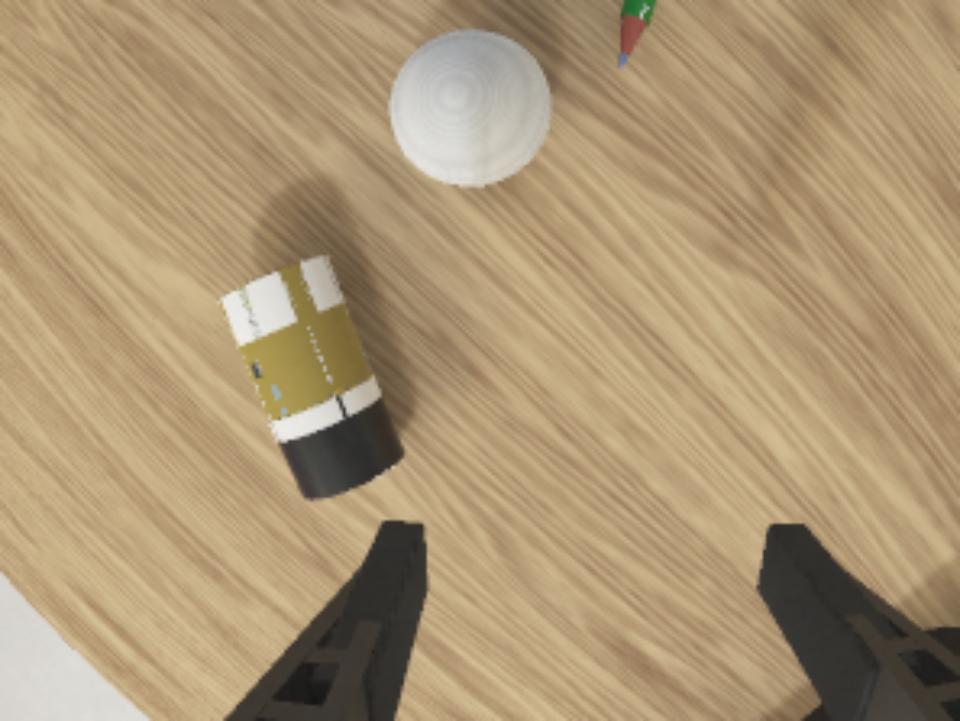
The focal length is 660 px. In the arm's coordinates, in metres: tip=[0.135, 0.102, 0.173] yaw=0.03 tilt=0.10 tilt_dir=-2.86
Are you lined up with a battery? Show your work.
Battery: at (311, 379)
Spot straight below the gripper: (597, 420)
Offset right in the picture ≈ -0.074 m
Offset up in the picture ≈ 0.017 m
Picture right, in the arm's axes = (cos(yaw), sin(yaw)) = (cos(0.03), sin(0.03)) = (1.000, 0.030)
Picture up, in the arm's axes = (-sin(yaw), cos(yaw)) = (-0.030, 1.000)
Move = offset right * picture right + offset up * picture up = -0.074 * (1.000, 0.030) + 0.017 * (-0.030, 1.000) = (-0.075, 0.015) m
Goal = tip + move = (0.135, 0.102) + (-0.075, 0.015) = (0.060, 0.117) m
Length of the move = sqrt((-0.075)^2 + 0.015^2) = 0.076 m
Lined up (within 0.02 m)? 0.076 >= 0.02, so no
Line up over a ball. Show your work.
Ball: at (470, 108)
Spot straight below the gripper: (597, 420)
Offset right in the picture ≈ -0.031 m
Offset up in the picture ≈ 0.082 m
Picture right, in the arm's axes = (cos(yaw), sin(yaw)) = (cos(0.03), sin(0.03)) = (1.000, 0.030)
Picture up, in the arm's axes = (-sin(yaw), cos(yaw)) = (-0.030, 1.000)
Move = offset right * picture right + offset up * picture up = -0.031 * (1.000, 0.030) + 0.082 * (-0.030, 1.000) = (-0.033, 0.081) m
Goal = tip + move = (0.135, 0.102) + (-0.033, 0.081) = (0.102, 0.183) m
Length of the move = sqrt((-0.033)^2 + 0.081^2) = 0.087 m
Lined up to begin with (within 0.02 m)? 0.087 >= 0.02, so no
